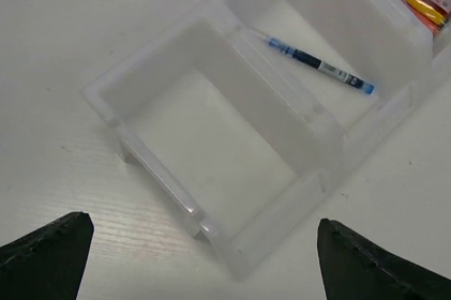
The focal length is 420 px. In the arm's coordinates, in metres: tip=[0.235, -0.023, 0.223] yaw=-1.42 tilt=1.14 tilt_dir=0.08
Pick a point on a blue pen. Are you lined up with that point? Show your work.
Blue pen: pixel (290, 51)
Going straight down, the gripper lands at: (173, 260)
Offset right in the image ≈ 0.105 m
Offset up in the image ≈ 0.198 m
Image right, in the arm's axes = (cos(yaw), sin(yaw)) = (cos(-1.42), sin(-1.42)) = (0.150, -0.989)
Image up, in the arm's axes = (-sin(yaw), cos(yaw)) = (0.989, 0.150)
Move = offset right × image right + offset up × image up = 0.105 × (0.150, -0.989) + 0.198 × (0.989, 0.150) = (0.212, -0.074) m
New position = tip + move = (0.235, -0.023) + (0.212, -0.074) = (0.447, -0.097) m
Length of the move = √(0.212² + (-0.074)²) = 0.225 m
Lined up (within 0.02 m)? 0.225 ≥ 0.02, so no
